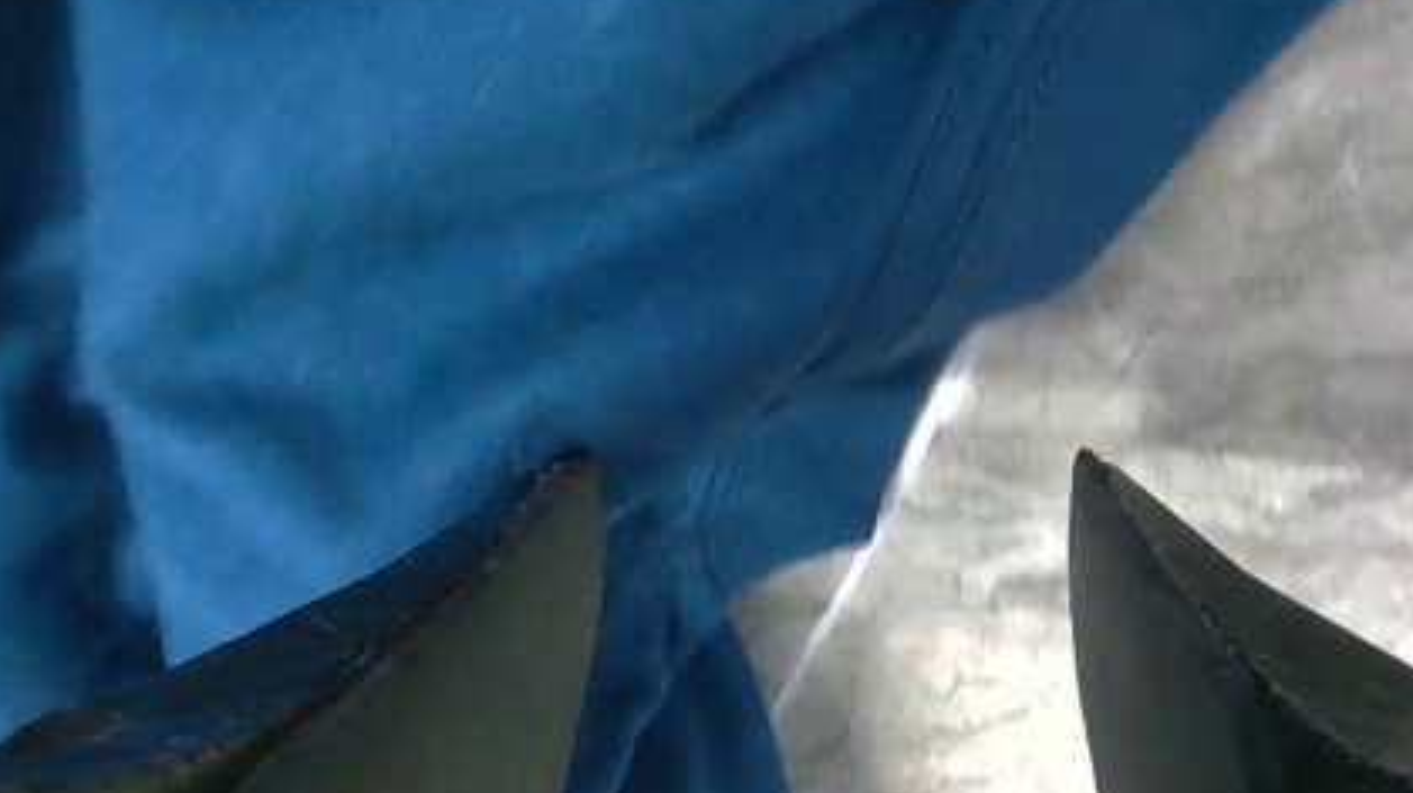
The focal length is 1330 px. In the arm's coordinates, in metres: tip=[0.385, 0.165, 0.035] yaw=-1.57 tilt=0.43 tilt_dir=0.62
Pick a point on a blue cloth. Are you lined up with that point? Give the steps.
Blue cloth: pixel (419, 8)
Going straight down, the gripper lands at: (870, 407)
Error right in the picture: about -0.040 m
Error up in the picture: about 0.053 m
Picture right, in the arm's axes = (cos(yaw), sin(yaw)) = (cos(-1.57), sin(-1.57)) = (0.001, -1.000)
Picture up, in the arm's axes = (-sin(yaw), cos(yaw)) = (1.000, 0.001)
Move = error right * picture right + error up * picture up = -0.040 * (0.001, -1.000) + 0.053 * (1.000, 0.001) = (0.053, 0.040) m
Target = tip + move = (0.385, 0.165) + (0.053, 0.040) = (0.438, 0.205) m
Distance to move = sqrt(0.053^2 + 0.040^2) = 0.066 m
Lined up (within 0.02 m)? 0.066 >= 0.02, so no
